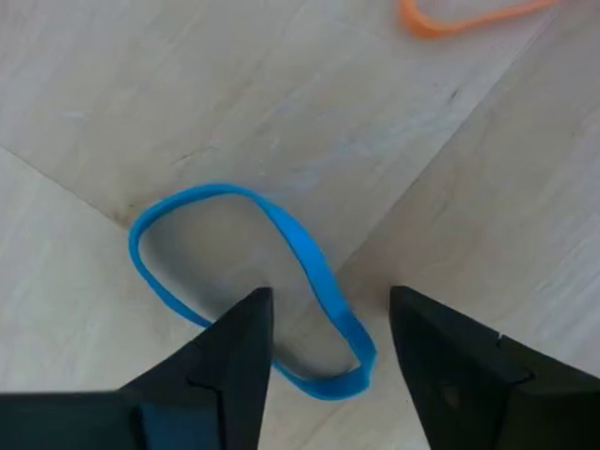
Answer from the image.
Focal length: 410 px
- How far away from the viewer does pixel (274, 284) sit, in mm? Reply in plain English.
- The distance between the lens and pixel (274, 284) is 103 millimeters.
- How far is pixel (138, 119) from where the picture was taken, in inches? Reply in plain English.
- The camera is separated from pixel (138, 119) by 3.6 inches.
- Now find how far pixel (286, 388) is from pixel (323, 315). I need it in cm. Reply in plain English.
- A string stretched from pixel (323, 315) to pixel (286, 388) would measure 2.4 centimeters.
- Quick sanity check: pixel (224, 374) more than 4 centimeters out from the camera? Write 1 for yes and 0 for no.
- 1
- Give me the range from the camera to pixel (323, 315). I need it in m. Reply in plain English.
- The distance from the camera to pixel (323, 315) is 0.106 meters.
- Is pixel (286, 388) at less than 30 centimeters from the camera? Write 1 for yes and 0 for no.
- 1
